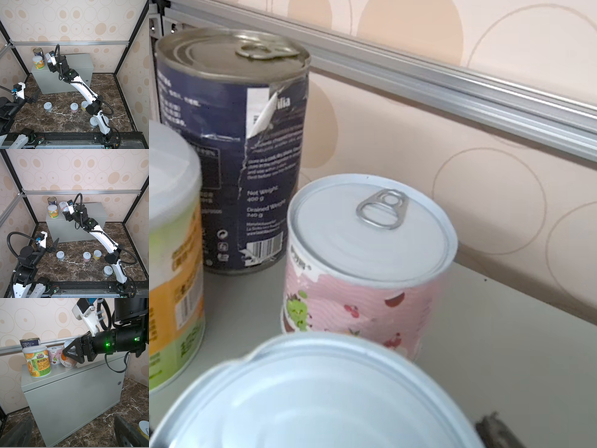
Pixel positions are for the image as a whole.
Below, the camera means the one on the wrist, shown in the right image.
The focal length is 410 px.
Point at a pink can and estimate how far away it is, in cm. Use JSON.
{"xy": [369, 260], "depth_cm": 16.5}
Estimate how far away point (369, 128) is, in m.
0.433
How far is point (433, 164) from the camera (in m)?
0.405
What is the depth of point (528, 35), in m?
0.312
